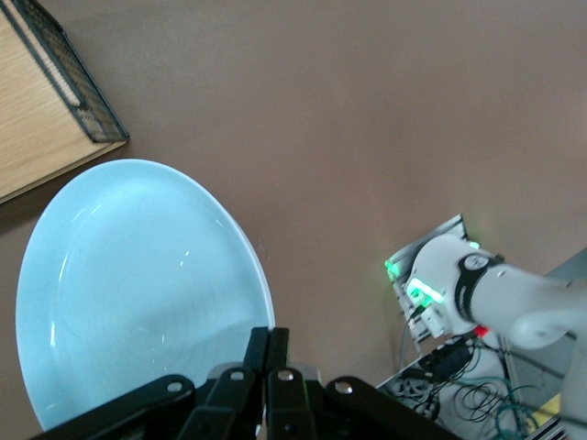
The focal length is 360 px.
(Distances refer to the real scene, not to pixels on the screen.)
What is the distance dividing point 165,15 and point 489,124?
23.68 inches

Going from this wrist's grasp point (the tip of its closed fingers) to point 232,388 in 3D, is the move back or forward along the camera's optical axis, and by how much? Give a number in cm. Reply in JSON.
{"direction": "back", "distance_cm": 5.3}

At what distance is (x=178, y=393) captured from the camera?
0.349ft

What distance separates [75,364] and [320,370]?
1.837 ft

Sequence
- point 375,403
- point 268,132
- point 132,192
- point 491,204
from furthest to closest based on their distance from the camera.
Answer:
1. point 491,204
2. point 268,132
3. point 132,192
4. point 375,403

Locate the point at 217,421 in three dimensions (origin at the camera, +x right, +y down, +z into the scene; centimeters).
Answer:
(-2.0, 5.1, 9.0)

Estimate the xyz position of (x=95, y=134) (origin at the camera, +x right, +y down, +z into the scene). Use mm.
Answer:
(-180, -78, 316)

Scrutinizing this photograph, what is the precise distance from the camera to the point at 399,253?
69.0 centimetres

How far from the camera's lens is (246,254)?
176 millimetres

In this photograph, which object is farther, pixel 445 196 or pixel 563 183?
pixel 563 183

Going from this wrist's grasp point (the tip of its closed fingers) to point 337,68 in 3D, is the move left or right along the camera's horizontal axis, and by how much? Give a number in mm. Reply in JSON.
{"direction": "right", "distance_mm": 78}

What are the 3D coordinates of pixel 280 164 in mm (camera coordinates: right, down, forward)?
(-25, -92, 573)

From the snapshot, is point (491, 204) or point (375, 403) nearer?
point (375, 403)

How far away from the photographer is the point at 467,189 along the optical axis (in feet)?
2.327

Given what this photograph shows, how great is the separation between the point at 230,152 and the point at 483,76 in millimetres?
496

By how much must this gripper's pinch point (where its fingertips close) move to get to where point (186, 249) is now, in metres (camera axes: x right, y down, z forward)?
(-0.048, -0.045, 0.026)

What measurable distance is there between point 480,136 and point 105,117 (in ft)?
2.124

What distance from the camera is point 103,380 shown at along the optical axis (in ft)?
0.668

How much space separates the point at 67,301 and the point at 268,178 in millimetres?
392

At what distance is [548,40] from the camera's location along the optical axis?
0.689m

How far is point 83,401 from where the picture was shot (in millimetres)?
202

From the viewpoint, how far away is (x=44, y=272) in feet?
0.667

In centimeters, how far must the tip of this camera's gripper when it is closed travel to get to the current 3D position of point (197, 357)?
5.2

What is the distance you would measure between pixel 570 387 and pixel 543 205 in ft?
1.580

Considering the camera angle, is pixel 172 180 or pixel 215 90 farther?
pixel 215 90

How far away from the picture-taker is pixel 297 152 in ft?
1.894

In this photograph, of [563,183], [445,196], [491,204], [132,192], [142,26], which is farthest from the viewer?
[563,183]
